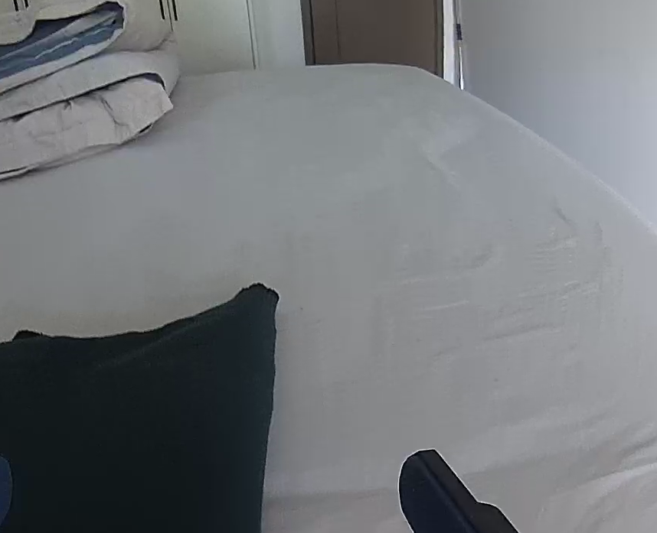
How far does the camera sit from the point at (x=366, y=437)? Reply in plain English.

Seen from the camera, the point at (x=366, y=437) lies at a depth of 15.0in.

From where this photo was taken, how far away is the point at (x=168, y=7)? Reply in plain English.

The point at (x=168, y=7) is at a depth of 102.8in.

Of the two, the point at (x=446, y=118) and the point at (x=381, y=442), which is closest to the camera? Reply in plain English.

Between the point at (x=446, y=118) and the point at (x=381, y=442), the lens is nearest to the point at (x=381, y=442).

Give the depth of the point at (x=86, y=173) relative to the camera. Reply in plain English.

The point at (x=86, y=173) is at a depth of 32.7in.

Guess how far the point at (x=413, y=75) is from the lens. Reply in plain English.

The z-distance from the camera to the point at (x=413, y=75) is 66.1in.

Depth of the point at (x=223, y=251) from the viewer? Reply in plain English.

In camera coordinates, the point at (x=223, y=251) has a depth of 23.6in.

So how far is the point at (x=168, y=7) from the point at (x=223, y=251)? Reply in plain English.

The point at (x=168, y=7) and the point at (x=223, y=251) sit about 107.5in from each other.

